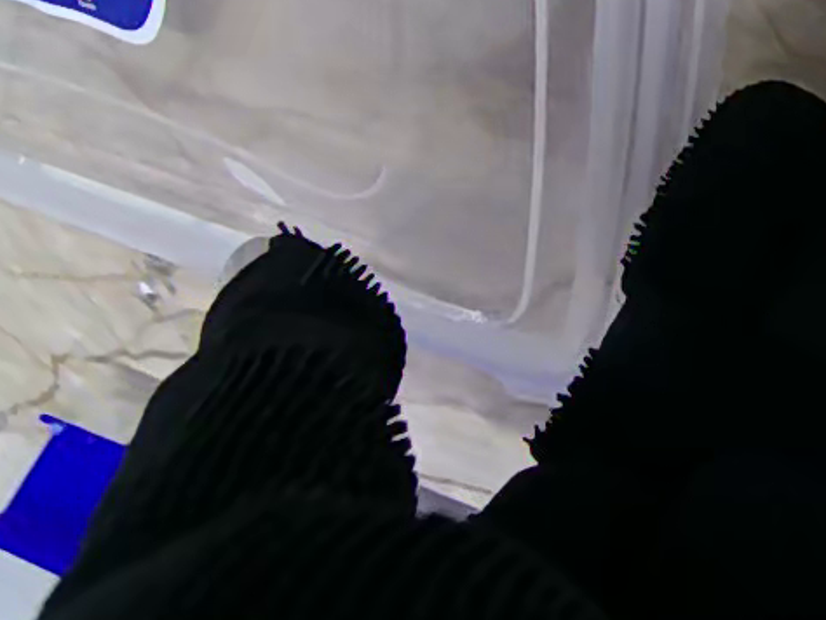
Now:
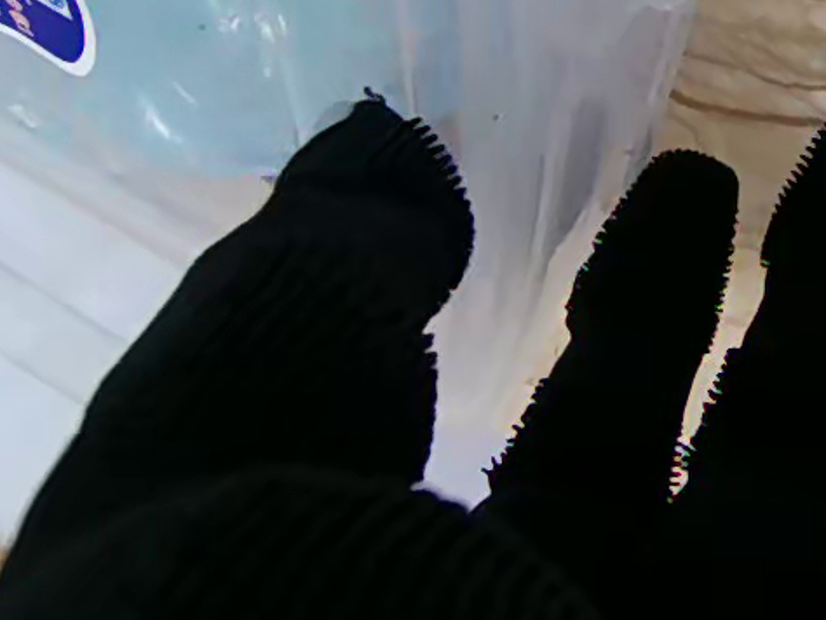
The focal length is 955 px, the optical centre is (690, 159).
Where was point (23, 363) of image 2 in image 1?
out of view
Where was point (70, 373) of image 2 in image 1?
out of view
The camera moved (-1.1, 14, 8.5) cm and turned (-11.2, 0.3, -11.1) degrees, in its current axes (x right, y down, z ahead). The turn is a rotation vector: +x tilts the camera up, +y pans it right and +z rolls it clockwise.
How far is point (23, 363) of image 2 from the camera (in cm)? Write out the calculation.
In image 1: out of view, so can't triangulate
Estimated depth ≈ 35.6 cm
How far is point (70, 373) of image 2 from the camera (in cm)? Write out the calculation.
In image 1: out of view, so can't triangulate
Estimated depth ≈ 35.8 cm
